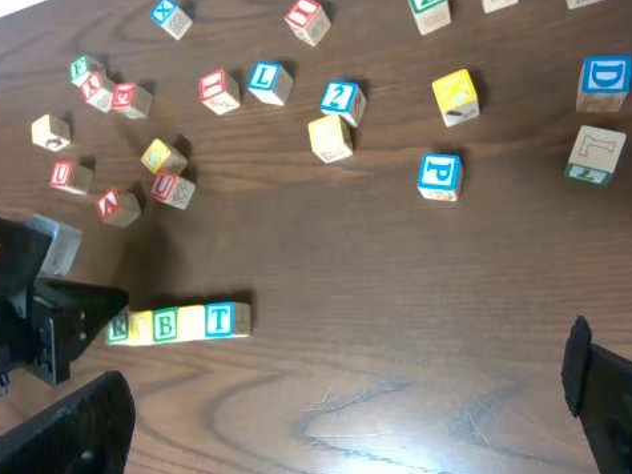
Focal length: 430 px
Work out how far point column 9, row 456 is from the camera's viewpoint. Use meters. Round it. The depth of point column 9, row 456 is 0.07 m.
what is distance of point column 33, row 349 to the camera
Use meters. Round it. Looking through the camera, point column 33, row 349 is about 0.36 m away.
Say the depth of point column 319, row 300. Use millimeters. Along the camera's viewing axis, point column 319, row 300 is 388 mm out.
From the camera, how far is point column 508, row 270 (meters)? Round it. The depth of point column 508, row 270 is 0.33 m.
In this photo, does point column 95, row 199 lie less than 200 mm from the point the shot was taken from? No
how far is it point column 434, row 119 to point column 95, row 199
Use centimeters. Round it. Point column 434, row 119 and point column 95, row 199 sit about 41 cm from each other.
